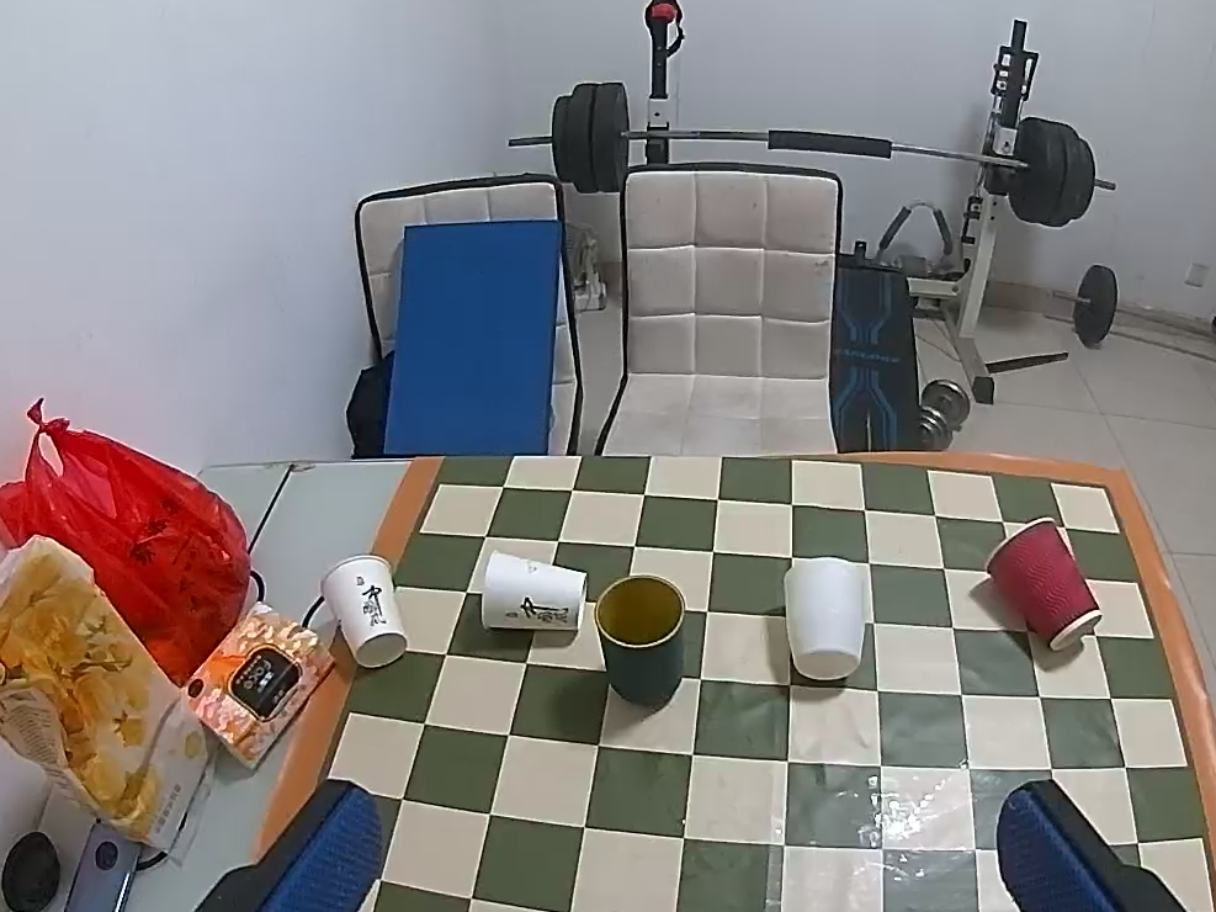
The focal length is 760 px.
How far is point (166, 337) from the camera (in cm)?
76.7
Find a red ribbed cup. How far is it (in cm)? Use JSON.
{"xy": [1040, 583], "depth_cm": 66.0}
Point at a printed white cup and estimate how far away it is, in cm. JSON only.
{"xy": [532, 590], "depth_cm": 66.3}
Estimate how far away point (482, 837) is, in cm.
57.0
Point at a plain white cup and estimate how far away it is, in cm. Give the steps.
Location: (823, 616)
Opposite edges: (826, 557), (826, 684)
Size in pixels = 684 - 557 = 127 px
Actual size ~ 11.1 cm
Depth = focal length * actual size / size in pixels = 760 * 11.1 / 127 = 66.4 cm
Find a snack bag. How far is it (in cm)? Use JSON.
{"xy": [63, 690], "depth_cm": 41.4}
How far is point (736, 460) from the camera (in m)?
0.855
